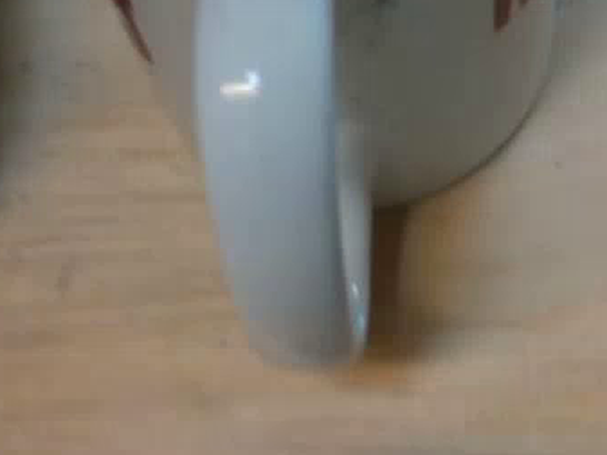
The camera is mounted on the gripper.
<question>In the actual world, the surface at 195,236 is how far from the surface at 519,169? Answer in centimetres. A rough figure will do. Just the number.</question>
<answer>6</answer>
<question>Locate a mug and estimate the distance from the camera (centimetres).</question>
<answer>386,8, 16 centimetres</answer>
